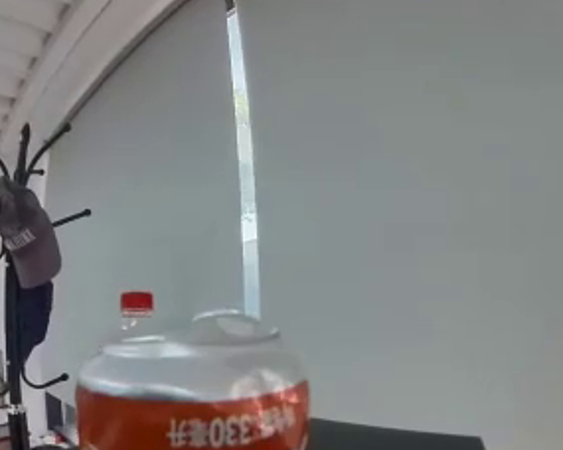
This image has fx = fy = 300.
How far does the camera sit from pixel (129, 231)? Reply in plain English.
The depth of pixel (129, 231) is 42.2 in.

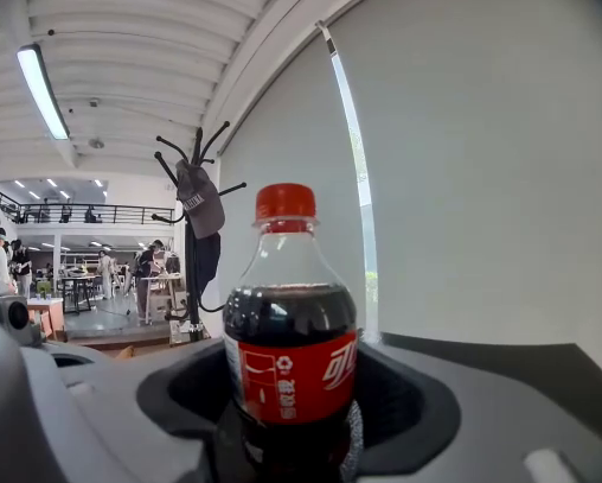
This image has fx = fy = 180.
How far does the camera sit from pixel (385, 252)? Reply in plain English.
The depth of pixel (385, 252) is 21.1 in.

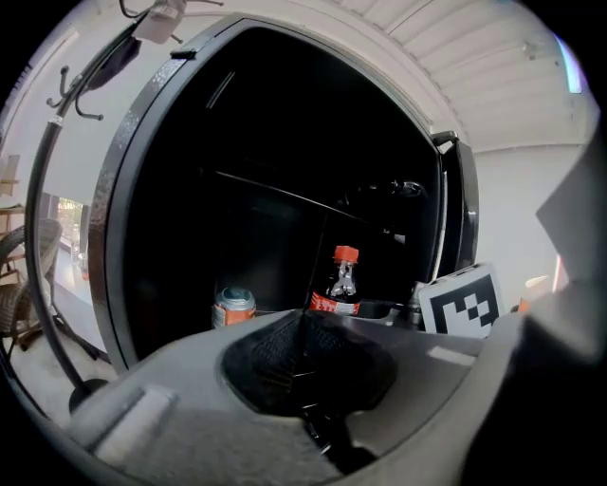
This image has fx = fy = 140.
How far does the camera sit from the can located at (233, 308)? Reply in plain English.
The depth of the can located at (233, 308) is 6.8 in.

